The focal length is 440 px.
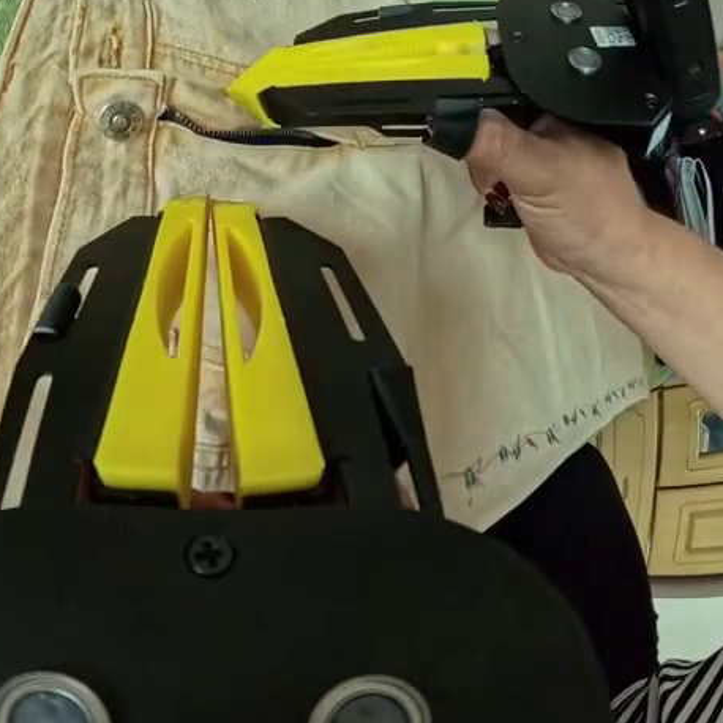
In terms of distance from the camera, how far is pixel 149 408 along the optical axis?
0.071m

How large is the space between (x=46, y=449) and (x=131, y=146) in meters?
0.197

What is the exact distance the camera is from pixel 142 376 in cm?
7.4

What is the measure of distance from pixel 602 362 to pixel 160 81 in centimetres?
63.1

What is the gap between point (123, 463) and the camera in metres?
0.064

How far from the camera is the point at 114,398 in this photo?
70mm

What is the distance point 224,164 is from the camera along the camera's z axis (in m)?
0.224

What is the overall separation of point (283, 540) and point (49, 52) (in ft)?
0.858

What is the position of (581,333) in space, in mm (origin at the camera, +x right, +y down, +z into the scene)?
(278, -18, 550)

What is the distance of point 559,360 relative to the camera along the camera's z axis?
1.611ft

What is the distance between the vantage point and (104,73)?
0.179 metres

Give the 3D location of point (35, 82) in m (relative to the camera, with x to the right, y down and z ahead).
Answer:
(-0.165, -0.139, 0.154)

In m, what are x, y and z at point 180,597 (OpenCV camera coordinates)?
(-0.020, 0.031, 0.051)

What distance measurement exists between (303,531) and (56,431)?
4.2 centimetres

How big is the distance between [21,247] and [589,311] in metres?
0.629

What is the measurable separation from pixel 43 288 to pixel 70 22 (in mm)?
164

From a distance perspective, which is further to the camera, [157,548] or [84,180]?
[84,180]

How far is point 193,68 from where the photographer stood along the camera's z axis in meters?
0.219

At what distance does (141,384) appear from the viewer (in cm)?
7.3

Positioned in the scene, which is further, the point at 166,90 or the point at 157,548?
the point at 166,90

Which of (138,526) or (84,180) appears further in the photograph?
(84,180)
